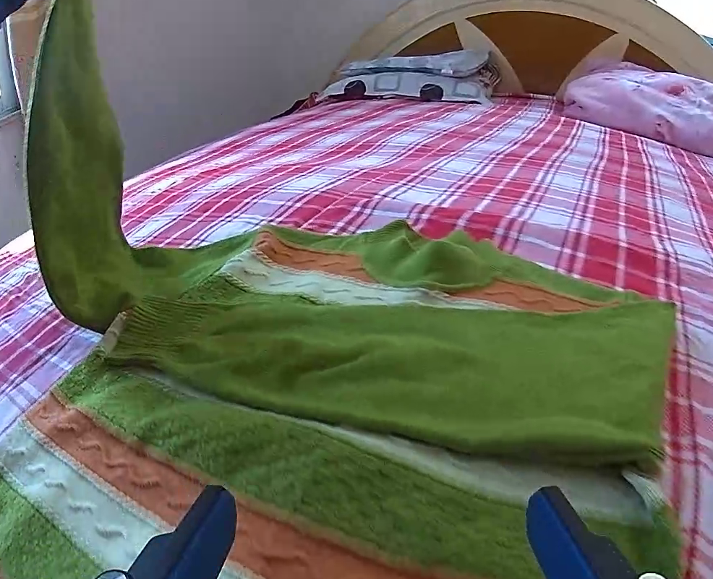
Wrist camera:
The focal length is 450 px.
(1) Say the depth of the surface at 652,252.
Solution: That's 38.7 cm.
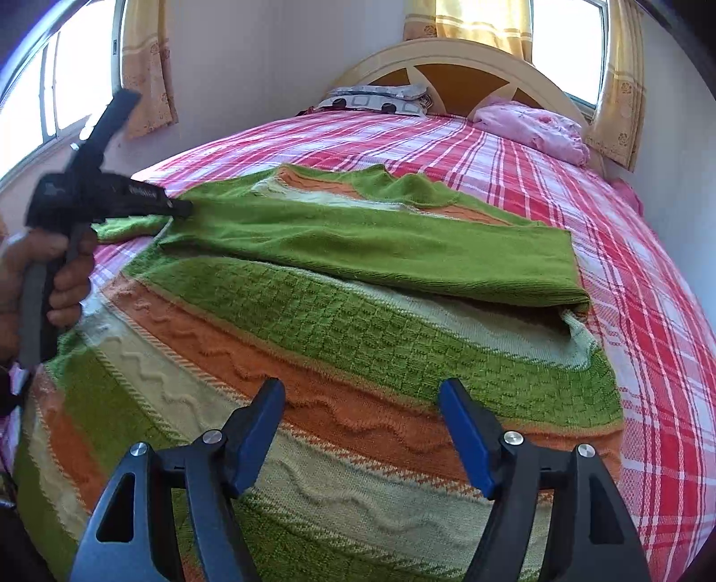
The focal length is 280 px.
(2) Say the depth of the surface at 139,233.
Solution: That's 25.4 cm.
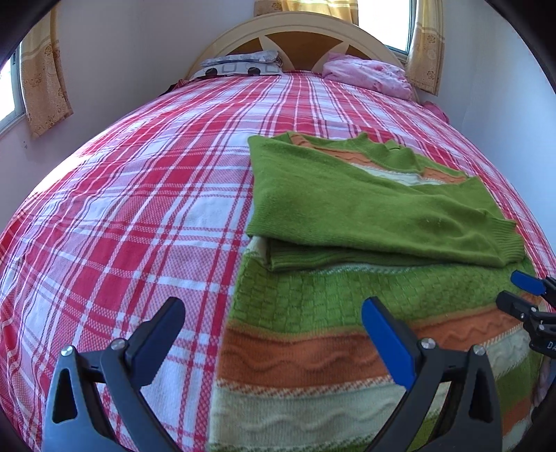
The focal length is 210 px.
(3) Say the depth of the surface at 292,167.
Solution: That's 20.5 cm.
